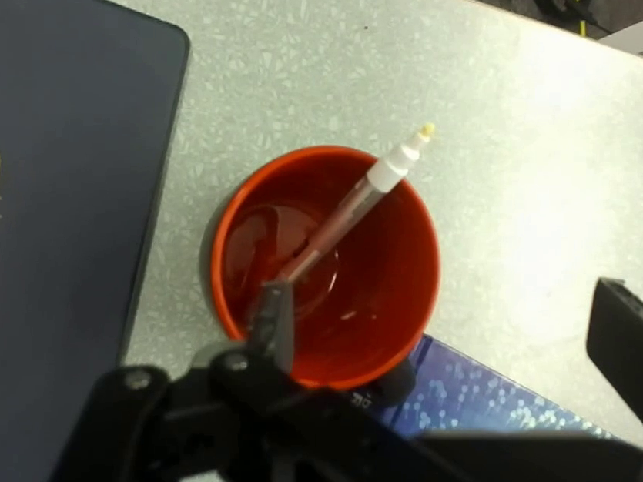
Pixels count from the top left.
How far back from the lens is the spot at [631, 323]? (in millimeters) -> Depth: 137 mm.
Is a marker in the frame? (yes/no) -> yes
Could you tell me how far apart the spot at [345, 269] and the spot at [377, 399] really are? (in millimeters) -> Somewhere around 60 mm.
